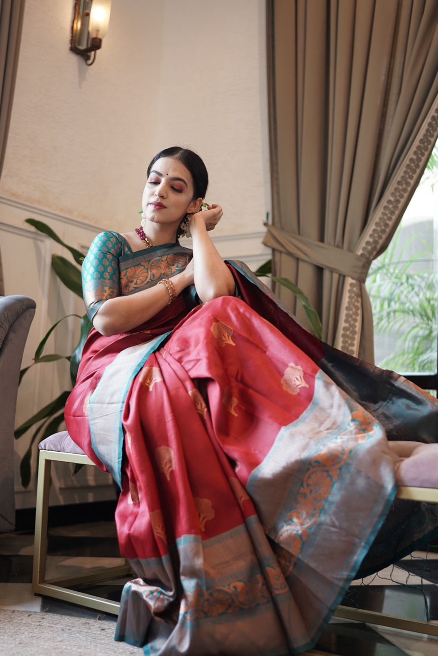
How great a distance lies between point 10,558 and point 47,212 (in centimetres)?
154

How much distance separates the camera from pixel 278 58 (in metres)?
3.36

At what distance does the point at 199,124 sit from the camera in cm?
366

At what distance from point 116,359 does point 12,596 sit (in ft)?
2.32

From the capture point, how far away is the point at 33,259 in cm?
299

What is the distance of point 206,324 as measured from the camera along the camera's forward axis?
5.24 ft

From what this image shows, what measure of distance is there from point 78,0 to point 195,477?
2691 mm

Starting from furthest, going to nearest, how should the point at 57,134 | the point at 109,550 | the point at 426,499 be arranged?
the point at 57,134, the point at 109,550, the point at 426,499

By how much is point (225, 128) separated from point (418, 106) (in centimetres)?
102

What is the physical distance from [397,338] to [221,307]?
179 cm

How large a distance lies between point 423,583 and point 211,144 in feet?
7.85

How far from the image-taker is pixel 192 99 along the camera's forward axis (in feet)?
12.1

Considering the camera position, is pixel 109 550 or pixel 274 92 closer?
pixel 109 550

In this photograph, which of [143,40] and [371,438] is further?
[143,40]

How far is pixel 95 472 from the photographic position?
3262 millimetres

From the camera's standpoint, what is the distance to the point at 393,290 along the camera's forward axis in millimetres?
3243

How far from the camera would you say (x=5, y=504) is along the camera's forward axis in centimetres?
207

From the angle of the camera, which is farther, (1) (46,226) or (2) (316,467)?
(1) (46,226)

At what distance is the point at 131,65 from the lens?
3.63m

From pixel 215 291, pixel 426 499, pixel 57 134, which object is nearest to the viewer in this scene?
pixel 426 499

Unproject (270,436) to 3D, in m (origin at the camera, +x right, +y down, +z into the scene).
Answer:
(0.11, 0.23, 1.41)

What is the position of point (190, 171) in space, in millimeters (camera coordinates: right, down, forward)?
(-88, -477, 2061)

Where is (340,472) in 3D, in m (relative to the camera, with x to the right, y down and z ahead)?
(0.23, 0.27, 1.29)
